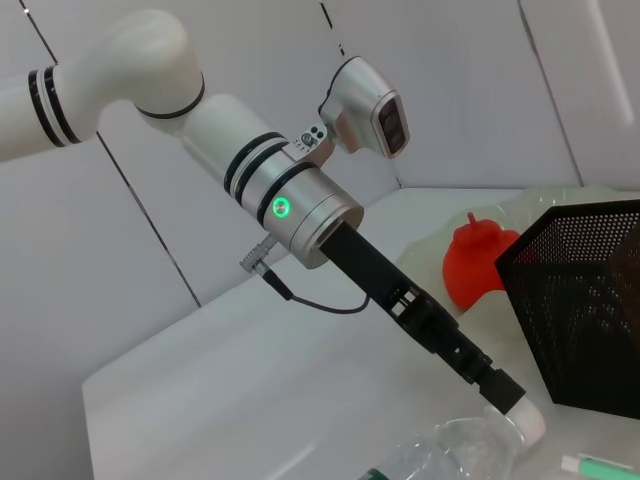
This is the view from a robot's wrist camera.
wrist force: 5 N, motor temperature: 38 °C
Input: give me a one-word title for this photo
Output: robotics
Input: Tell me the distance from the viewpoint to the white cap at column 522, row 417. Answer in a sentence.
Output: It's 351mm away.
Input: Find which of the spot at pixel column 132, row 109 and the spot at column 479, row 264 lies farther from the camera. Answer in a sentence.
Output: The spot at pixel column 132, row 109 sits farther back.
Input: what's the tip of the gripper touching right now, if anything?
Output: it looks like it's touching the white end of a clear plastic bottle.
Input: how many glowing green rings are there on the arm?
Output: just one
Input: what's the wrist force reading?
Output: the wrist force reads 5 N.
